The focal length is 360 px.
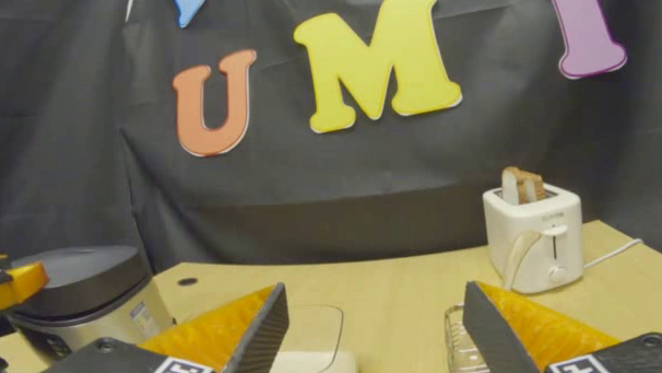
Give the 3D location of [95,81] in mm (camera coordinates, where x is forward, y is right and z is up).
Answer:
(1030, -855, 396)

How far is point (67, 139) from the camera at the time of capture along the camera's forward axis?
0.905 meters

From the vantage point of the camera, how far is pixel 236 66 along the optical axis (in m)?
0.927

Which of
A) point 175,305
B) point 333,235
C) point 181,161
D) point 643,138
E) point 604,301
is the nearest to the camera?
point 604,301

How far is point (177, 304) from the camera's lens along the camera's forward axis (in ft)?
2.287

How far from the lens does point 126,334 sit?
0.358 metres

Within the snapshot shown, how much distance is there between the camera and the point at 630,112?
20.57 inches

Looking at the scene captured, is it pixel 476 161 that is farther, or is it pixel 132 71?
pixel 132 71

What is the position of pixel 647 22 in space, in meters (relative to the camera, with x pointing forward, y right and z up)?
(0.438, 0.633, 0.364)

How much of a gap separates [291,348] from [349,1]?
80.7 centimetres

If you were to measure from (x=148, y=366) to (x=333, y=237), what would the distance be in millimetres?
796

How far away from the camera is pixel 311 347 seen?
0.475m

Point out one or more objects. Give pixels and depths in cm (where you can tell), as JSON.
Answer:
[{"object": "wooden table", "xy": [657, 311]}, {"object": "cooker", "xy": [90, 286], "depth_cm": 33.6}, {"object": "holder", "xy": [467, 361]}]

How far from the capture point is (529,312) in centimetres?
10.6

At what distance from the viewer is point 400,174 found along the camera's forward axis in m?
0.759

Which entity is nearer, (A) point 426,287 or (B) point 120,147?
(A) point 426,287

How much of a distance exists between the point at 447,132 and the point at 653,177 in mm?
480

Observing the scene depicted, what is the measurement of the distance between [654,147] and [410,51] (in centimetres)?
58.4
